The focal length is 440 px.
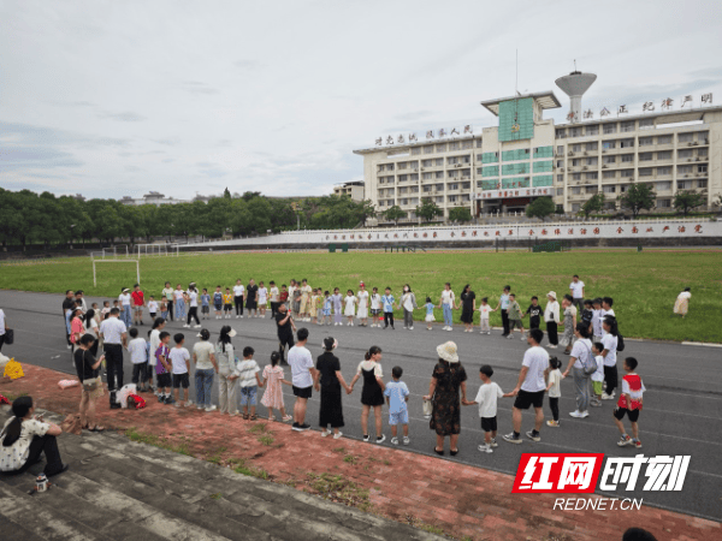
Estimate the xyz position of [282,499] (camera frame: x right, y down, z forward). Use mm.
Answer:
(-985, 2866, 5562)

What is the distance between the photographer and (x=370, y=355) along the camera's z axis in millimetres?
7266

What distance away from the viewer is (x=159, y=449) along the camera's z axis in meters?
7.14

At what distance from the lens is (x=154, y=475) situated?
20.2ft

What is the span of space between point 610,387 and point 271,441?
6.96 metres

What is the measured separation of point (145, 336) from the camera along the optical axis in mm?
16469

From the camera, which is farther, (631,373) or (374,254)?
(374,254)

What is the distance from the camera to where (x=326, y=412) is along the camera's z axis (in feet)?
25.1

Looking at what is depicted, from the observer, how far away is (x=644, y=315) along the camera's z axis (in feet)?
58.0

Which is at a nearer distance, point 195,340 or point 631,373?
point 631,373

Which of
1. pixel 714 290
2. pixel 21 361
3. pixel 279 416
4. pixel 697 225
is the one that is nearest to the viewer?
pixel 279 416

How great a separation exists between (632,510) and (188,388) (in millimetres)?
8129

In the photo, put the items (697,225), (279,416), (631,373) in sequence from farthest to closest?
(697,225) > (279,416) > (631,373)

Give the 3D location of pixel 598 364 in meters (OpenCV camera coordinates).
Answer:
(4.57, 1.82, 8.55)

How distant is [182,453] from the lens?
698 cm

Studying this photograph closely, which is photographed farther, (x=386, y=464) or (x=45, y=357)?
(x=45, y=357)

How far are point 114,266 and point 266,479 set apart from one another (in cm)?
4735

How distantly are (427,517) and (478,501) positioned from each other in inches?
30.8

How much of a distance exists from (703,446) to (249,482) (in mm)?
7107

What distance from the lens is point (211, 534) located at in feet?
15.8

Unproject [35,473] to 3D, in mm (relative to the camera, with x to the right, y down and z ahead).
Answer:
(-4513, 2811, 6168)

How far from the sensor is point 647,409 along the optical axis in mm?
8836

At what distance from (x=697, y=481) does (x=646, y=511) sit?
1341 mm
